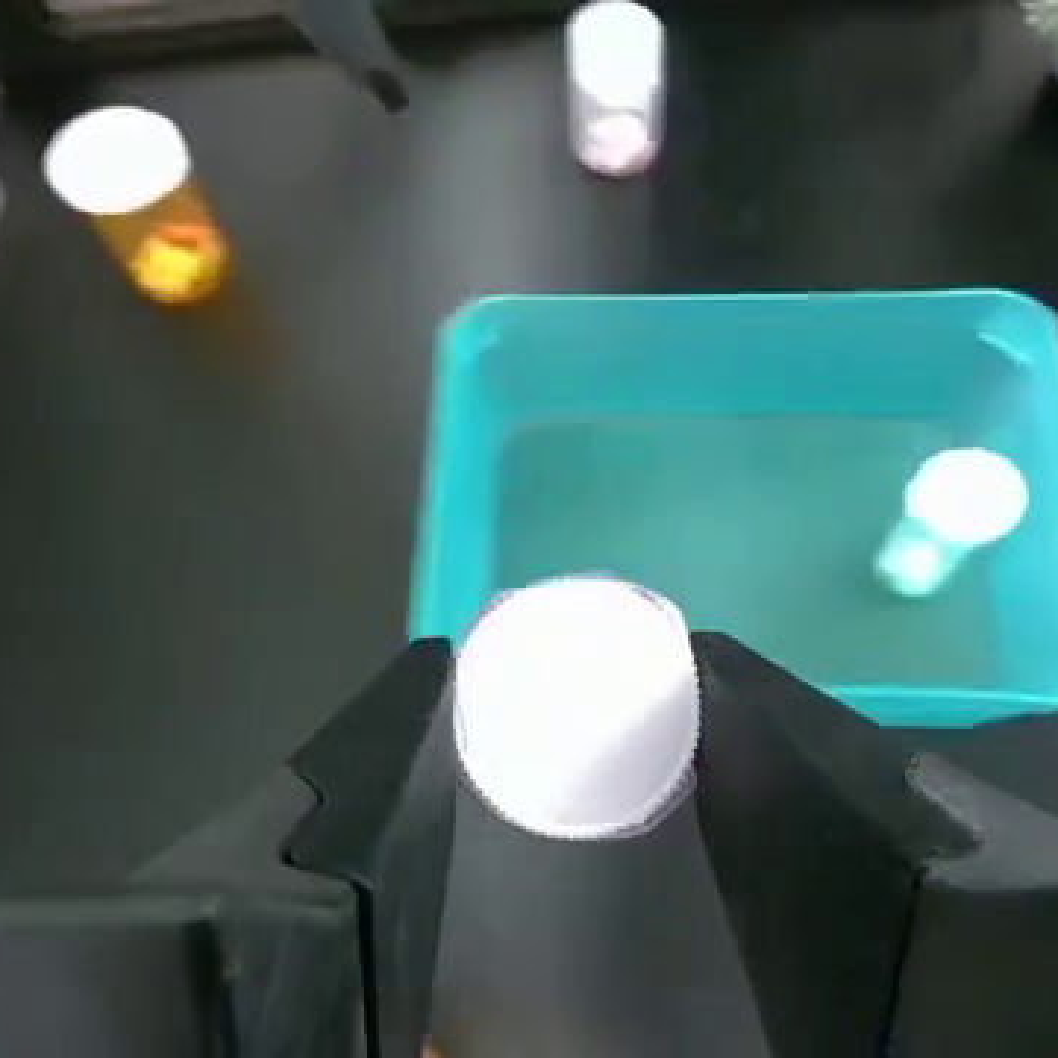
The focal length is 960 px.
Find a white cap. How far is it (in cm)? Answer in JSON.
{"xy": [113, 151], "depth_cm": 34.7}
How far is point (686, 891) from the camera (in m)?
0.283
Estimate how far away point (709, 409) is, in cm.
34.1
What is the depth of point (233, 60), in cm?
44.7
